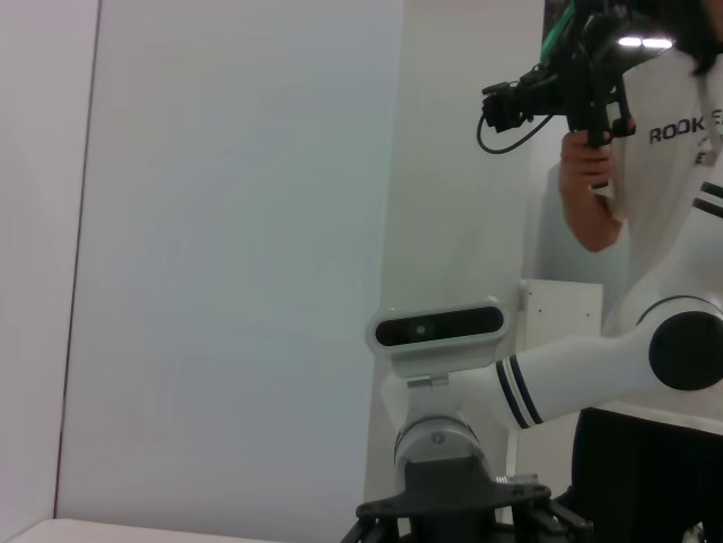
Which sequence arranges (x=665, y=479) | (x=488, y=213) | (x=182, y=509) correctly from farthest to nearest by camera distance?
(x=488, y=213)
(x=665, y=479)
(x=182, y=509)

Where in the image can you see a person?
[667, 170]

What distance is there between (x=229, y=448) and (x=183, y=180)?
336mm

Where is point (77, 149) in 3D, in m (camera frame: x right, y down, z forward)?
(-0.336, -0.152, 0.843)

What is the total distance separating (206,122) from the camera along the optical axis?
0.87 m

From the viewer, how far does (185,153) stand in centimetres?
86.7

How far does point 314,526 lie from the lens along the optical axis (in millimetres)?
831

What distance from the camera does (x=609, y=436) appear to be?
1.05m

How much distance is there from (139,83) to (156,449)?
454 millimetres

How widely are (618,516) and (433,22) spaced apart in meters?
1.27

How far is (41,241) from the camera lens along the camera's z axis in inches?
30.47

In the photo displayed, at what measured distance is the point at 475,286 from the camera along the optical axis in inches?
69.29

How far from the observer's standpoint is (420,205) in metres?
1.77

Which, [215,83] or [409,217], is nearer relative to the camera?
[215,83]

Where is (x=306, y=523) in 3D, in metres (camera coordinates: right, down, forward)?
(-0.057, 0.299, 0.832)

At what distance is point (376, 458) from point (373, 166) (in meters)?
0.36

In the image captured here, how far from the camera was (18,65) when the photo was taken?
2.352 ft

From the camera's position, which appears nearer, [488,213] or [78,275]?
[78,275]
